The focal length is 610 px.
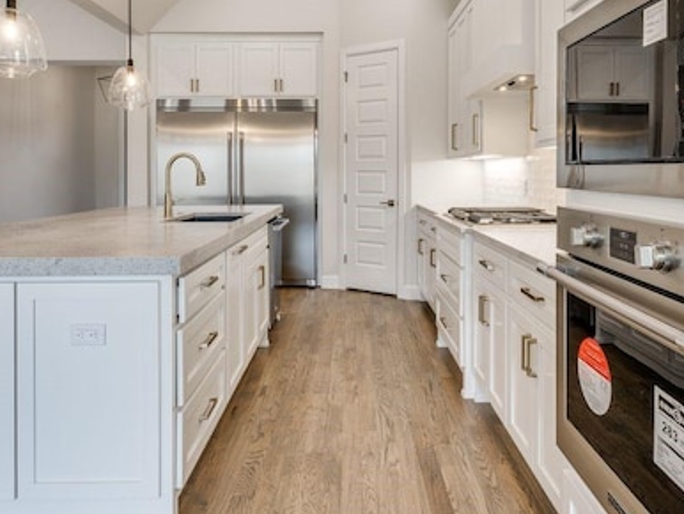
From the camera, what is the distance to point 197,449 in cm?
225

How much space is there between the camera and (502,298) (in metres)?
2.47

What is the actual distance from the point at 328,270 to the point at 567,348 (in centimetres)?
463

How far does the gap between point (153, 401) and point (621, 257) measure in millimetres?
1391

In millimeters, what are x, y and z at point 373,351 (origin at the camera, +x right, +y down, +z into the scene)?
(200, 591, 3955)

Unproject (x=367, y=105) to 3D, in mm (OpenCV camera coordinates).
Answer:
(247, -1460, 5686)

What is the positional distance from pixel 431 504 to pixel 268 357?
6.08ft

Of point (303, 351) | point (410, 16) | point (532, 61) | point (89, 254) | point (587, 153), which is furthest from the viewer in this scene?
point (410, 16)

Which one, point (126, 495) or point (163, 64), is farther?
point (163, 64)

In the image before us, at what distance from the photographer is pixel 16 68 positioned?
2.63 m

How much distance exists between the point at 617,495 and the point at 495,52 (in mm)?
2349

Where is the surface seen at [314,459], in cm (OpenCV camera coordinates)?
(-11, 79, 250)

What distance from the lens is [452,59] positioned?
491 centimetres

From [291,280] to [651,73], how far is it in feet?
17.2

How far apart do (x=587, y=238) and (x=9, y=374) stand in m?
1.69

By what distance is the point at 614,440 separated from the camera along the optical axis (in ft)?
4.27

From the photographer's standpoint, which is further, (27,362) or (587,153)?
(27,362)

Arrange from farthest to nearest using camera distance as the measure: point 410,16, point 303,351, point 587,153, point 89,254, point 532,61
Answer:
point 410,16
point 303,351
point 532,61
point 89,254
point 587,153

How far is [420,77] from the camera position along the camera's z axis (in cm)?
534

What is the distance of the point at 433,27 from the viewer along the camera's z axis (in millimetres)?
5342

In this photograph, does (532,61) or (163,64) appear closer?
(532,61)

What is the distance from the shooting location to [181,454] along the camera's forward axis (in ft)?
6.59

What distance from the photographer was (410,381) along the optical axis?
11.1 feet
